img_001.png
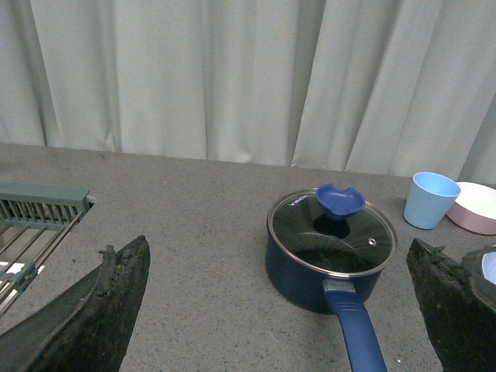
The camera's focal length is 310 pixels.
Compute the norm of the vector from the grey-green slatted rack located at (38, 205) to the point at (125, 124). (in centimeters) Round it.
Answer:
It comes to 24 cm.
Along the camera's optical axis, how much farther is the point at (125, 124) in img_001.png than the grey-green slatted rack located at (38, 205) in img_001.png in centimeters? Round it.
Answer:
11 cm farther.
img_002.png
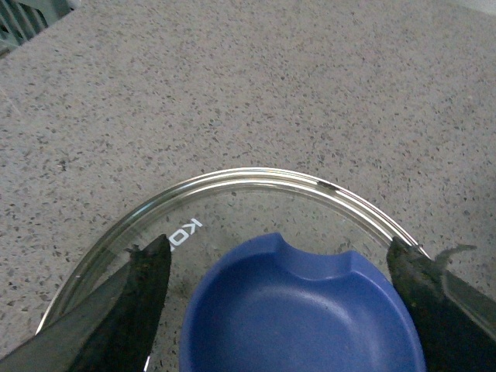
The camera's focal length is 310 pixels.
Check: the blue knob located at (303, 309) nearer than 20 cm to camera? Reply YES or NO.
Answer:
YES
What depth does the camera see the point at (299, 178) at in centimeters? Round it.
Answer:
The camera is 15 cm from the point at (299, 178).
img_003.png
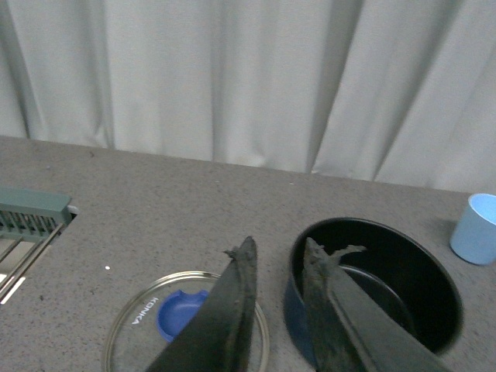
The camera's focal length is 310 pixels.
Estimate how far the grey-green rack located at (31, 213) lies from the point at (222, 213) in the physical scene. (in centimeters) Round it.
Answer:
Estimated: 30 cm.
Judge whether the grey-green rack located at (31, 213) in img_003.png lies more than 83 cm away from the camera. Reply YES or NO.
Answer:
NO
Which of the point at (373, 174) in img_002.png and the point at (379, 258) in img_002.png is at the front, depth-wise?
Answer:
The point at (379, 258) in img_002.png sits closer.
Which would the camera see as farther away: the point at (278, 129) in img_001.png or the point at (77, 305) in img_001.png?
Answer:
The point at (278, 129) in img_001.png is the more distant one.
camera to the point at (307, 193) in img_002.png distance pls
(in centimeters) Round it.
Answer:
Looks like 15 cm.
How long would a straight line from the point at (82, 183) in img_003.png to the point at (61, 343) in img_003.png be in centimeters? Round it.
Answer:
About 29 cm apart.
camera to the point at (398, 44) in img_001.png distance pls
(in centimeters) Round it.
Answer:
It's about 54 cm away.
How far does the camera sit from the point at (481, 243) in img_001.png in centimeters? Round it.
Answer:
About 54 cm.
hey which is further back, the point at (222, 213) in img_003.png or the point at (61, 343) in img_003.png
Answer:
The point at (222, 213) in img_003.png is further.
